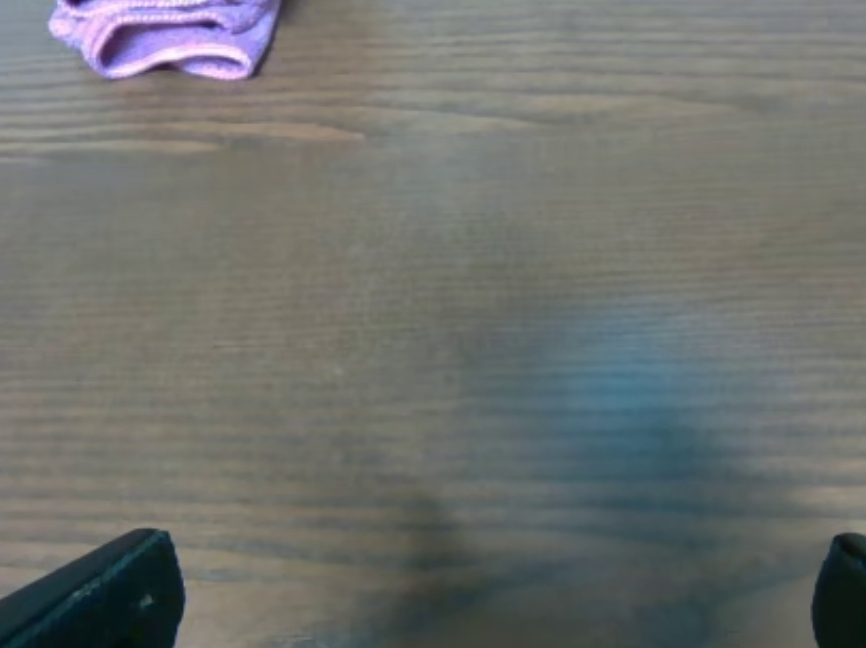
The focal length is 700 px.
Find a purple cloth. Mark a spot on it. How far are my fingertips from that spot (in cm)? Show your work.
Where the fingertips would meet: at (486, 567), depth ≈ 9.5 cm
Purple cloth: at (137, 30), depth ≈ 31.5 cm
Forward = object depth - fingertip depth = 31.5 - 9.5 = 22.0 cm
Right of the fingertips ≈ -16.2 cm
Down from the fingertips ≈ -16.8 cm
Total distance = sqrt(forward^2 + right^2 + down^2) = sqrt(22.0^2 + (-16.2)^2 + (-16.8)^2) = 32.1 cm
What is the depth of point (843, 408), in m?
0.215
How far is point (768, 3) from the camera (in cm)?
33.8
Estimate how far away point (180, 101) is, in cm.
31.4
